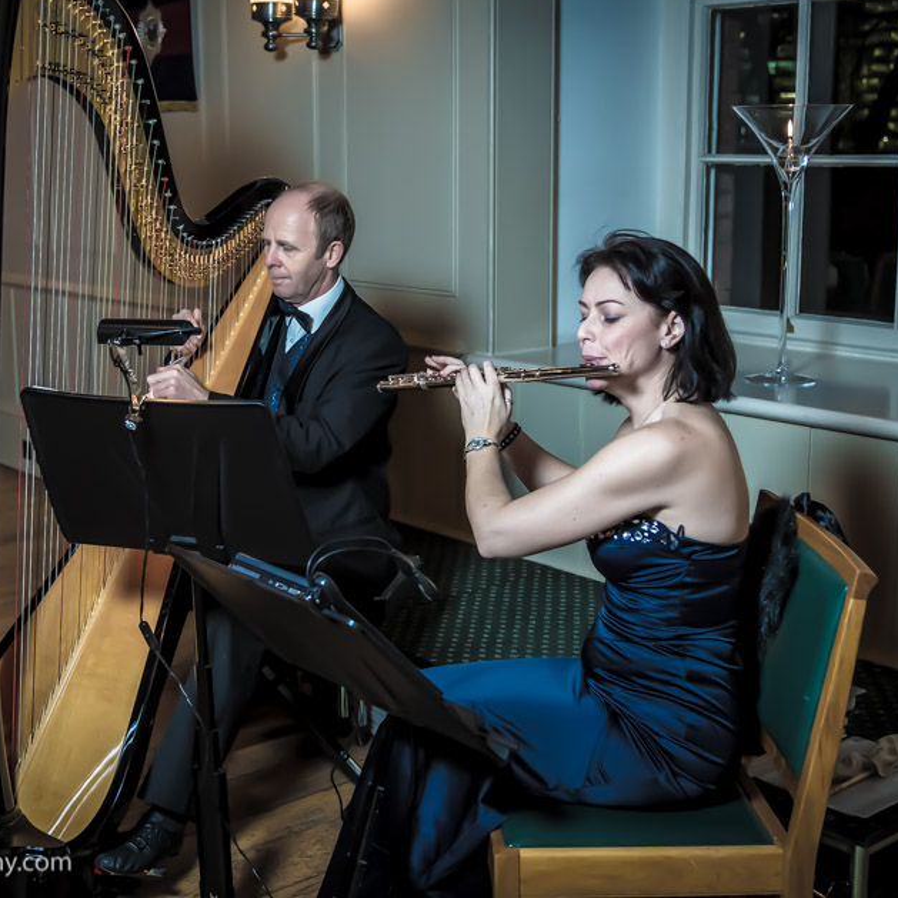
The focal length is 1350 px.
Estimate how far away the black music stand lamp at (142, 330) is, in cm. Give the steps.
Opposite edges: (96, 332), (201, 332)
Real span ≈ 15.9 cm
Apparent span = 201 - 96 = 105 px
Distance from the camera = focal length · real span / apparent span = 1350 · 15.9 / 105 = 204.4 cm
